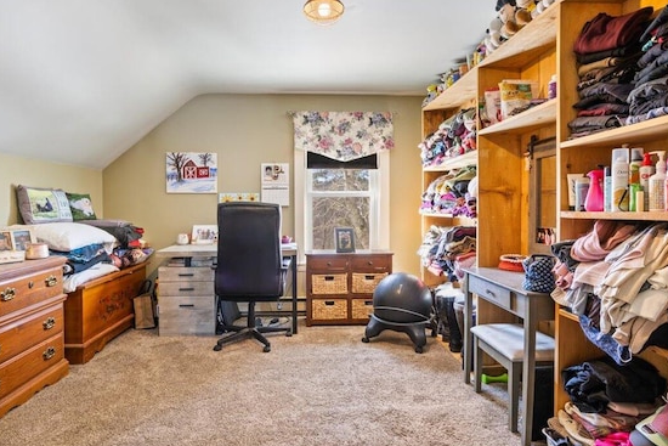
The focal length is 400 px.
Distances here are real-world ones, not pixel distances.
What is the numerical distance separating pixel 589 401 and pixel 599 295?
0.55 meters

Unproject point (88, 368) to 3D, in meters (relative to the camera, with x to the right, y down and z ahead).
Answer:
(-1.72, 1.01, 2.75)

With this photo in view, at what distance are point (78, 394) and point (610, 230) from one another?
291cm

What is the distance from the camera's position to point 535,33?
218 centimetres

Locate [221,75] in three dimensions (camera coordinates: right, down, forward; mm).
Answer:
(-1013, -1323, 3543)

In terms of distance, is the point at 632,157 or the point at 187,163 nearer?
the point at 632,157

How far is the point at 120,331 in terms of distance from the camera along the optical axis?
11.4 ft

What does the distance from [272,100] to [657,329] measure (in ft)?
12.0

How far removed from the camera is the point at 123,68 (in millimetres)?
2817

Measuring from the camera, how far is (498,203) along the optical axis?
9.05 ft

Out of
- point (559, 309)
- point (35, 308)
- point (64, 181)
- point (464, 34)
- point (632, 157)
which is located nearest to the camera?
point (632, 157)

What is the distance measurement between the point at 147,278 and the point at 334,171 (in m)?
2.25

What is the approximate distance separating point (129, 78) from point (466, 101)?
2.80m

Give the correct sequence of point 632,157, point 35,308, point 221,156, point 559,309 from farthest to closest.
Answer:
1. point 221,156
2. point 35,308
3. point 559,309
4. point 632,157

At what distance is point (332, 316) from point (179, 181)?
2086mm

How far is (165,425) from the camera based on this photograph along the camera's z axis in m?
2.06

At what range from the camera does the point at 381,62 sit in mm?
3329

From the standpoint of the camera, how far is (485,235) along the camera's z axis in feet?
9.02

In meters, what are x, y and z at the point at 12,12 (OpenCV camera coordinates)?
(-1.56, -1.02, 1.85)

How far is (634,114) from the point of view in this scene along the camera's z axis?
1505 millimetres

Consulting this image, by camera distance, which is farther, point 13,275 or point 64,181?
point 64,181

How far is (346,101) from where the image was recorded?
168 inches

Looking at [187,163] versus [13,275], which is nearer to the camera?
[13,275]
